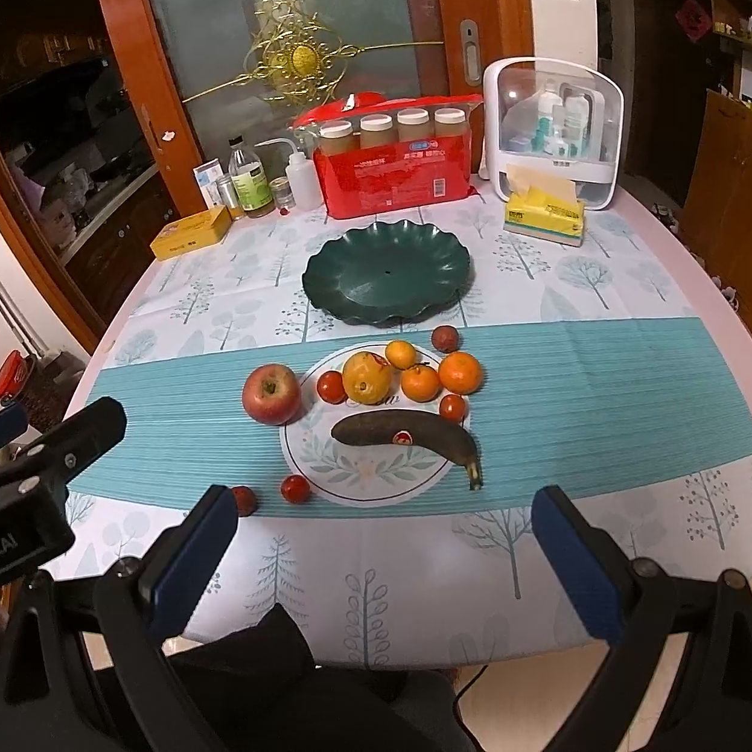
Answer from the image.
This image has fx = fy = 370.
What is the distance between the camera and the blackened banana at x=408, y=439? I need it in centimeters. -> about 34.7 centimeters
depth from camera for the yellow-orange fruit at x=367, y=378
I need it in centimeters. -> about 37.2 centimeters
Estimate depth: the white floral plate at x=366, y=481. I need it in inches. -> about 13.8 inches
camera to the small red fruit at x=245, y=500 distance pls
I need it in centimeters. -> about 33.2 centimeters
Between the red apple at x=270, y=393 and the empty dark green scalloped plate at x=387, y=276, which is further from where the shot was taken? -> the empty dark green scalloped plate
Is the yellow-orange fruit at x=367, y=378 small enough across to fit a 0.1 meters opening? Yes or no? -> yes
